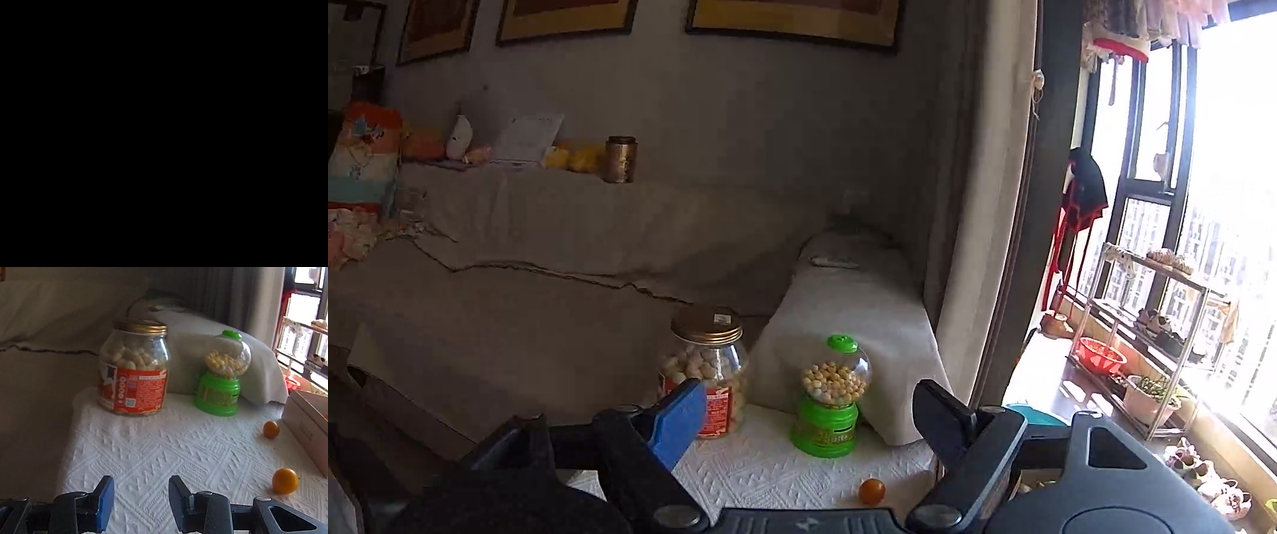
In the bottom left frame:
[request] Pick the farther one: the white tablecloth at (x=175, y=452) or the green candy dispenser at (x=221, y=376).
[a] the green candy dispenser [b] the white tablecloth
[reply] [a] the green candy dispenser
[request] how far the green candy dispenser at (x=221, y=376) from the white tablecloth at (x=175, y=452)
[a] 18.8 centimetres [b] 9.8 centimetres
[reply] [a] 18.8 centimetres
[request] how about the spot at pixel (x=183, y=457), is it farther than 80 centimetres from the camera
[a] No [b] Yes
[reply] [a] No
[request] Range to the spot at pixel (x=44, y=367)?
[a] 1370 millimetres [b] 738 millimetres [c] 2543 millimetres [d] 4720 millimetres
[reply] [b] 738 millimetres
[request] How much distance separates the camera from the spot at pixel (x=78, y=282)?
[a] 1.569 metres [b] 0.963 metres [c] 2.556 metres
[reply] [b] 0.963 metres
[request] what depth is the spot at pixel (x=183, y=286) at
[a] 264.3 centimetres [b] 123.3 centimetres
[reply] [b] 123.3 centimetres
